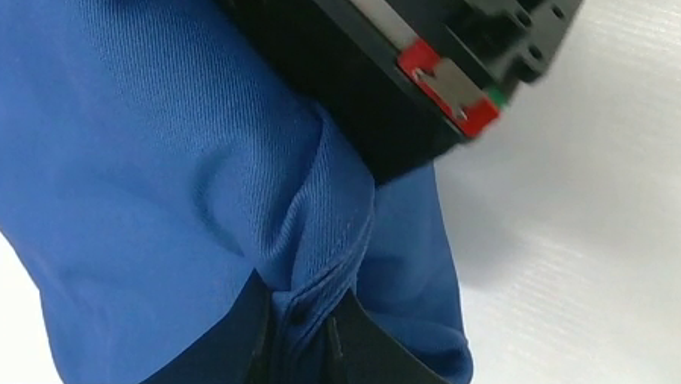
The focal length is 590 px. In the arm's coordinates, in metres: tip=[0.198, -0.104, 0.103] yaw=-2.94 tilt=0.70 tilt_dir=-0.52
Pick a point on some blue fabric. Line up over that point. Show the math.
Blue fabric: at (147, 167)
Where the gripper would land: (434, 165)
Gap right in the image ≈ -0.029 m
Gap up in the image ≈ 0.030 m
Image right, in the arm's axes = (cos(yaw), sin(yaw)) = (cos(-2.94), sin(-2.94)) = (-0.980, -0.200)
Image up, in the arm's axes = (-sin(yaw), cos(yaw)) = (0.200, -0.980)
Move = gap right * image right + gap up * image up = -0.029 * (-0.980, -0.200) + 0.030 * (0.200, -0.980) = (0.034, -0.024) m
Target = tip + move = (0.198, -0.104) + (0.034, -0.024) = (0.232, -0.128) m
Distance to move = sqrt(0.034^2 + (-0.024)^2) = 0.042 m
Lined up to begin with (within 0.02 m)? 0.042 >= 0.02, so no
